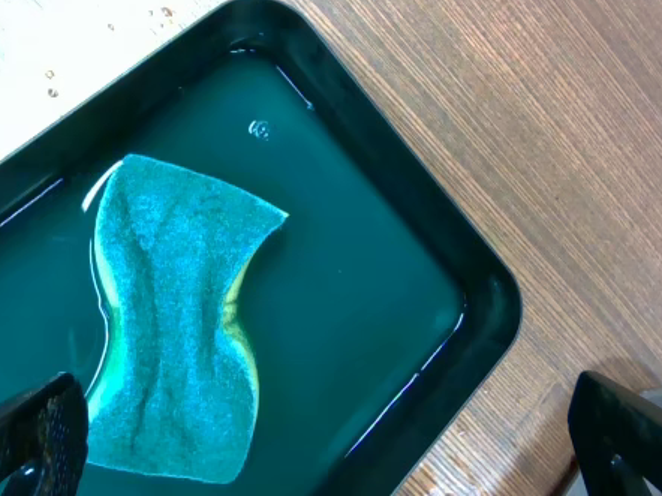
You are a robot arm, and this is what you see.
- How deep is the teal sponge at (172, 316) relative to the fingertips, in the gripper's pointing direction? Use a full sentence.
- The remaining forward travel before the fingers are even with the teal sponge at (172, 316) is 2.9 inches.
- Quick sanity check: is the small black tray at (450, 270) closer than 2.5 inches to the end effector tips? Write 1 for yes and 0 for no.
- 0
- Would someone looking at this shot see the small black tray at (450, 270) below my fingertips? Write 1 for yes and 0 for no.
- 0.
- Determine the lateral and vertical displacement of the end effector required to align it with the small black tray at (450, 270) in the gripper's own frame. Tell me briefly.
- Move 2.4 inches right and 2.1 inches down.
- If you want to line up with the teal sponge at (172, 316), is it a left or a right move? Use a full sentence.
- In the photo, the teal sponge at (172, 316) is found to the left of the gripper.
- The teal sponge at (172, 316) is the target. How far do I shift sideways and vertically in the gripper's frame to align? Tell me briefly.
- Go 2.2 inches left and 1.4 inches down.
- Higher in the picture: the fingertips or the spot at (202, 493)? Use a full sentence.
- The fingertips are higher in the picture.
